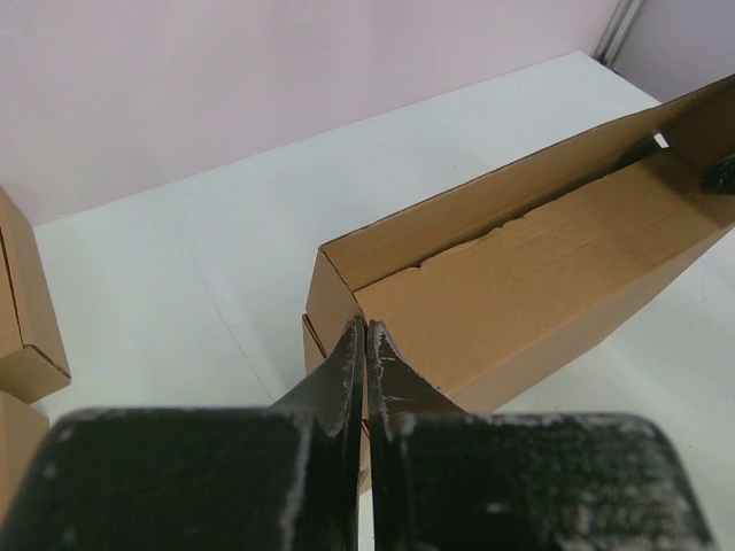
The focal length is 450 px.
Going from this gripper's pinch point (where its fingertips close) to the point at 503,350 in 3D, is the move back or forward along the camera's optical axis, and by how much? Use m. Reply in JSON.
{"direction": "forward", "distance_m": 0.061}

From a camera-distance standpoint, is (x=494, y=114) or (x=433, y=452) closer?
(x=433, y=452)

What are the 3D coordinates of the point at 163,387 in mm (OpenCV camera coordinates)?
(-168, 88, 361)

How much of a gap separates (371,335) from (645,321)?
397 millimetres

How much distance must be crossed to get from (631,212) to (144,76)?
406mm

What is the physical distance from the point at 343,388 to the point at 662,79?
83.0cm

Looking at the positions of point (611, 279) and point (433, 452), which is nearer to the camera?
point (433, 452)

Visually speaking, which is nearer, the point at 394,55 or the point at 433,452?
the point at 433,452

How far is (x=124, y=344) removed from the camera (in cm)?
38.0

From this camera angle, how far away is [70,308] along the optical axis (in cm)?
39.7

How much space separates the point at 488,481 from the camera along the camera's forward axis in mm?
31

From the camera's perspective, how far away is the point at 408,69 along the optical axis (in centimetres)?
55.6

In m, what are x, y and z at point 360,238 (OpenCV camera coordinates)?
(-0.005, -0.017, 0.186)

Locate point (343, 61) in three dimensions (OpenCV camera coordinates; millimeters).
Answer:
(-31, -243, 498)

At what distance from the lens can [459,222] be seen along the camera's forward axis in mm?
228

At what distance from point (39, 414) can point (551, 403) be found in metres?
0.400

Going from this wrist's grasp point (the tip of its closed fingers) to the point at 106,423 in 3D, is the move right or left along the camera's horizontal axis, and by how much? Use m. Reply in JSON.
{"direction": "left", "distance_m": 0.019}

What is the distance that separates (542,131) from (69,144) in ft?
1.762

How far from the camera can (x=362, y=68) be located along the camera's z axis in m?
0.518

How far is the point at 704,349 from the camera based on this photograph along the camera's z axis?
412mm

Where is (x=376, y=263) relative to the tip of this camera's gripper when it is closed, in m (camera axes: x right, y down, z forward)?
(0.004, -0.025, 0.062)

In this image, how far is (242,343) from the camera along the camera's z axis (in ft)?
1.273

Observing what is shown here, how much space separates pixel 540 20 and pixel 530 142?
0.195 metres

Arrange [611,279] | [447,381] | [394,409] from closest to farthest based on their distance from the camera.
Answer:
[394,409] < [447,381] < [611,279]

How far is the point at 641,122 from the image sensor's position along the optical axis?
0.245 m

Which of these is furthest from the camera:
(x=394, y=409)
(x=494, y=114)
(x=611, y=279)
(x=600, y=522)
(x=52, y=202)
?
(x=494, y=114)

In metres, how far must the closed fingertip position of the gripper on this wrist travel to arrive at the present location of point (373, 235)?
0.055
